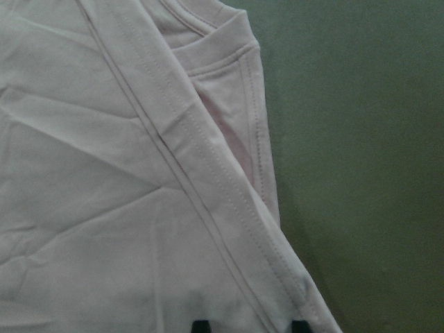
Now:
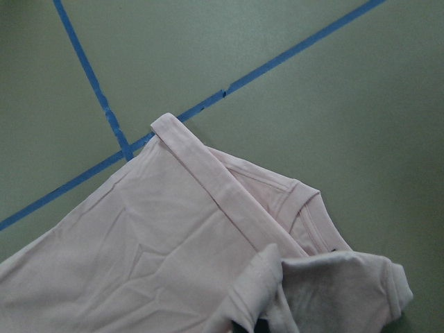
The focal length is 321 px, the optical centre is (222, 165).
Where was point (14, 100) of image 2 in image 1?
out of view
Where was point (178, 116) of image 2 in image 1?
out of view
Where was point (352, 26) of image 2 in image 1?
out of view
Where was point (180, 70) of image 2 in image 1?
out of view
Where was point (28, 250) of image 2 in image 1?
out of view
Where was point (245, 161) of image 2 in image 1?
out of view
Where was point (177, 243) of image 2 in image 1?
out of view
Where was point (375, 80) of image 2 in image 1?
out of view
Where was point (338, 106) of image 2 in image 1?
out of view
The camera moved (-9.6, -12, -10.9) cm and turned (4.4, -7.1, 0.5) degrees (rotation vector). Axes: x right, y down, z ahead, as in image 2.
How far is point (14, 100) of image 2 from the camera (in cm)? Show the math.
In image 1: out of view, so can't triangulate
Depth ~ 41.1 cm
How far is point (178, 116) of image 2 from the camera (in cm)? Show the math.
In image 1: out of view, so can't triangulate
Depth ~ 35.9 cm
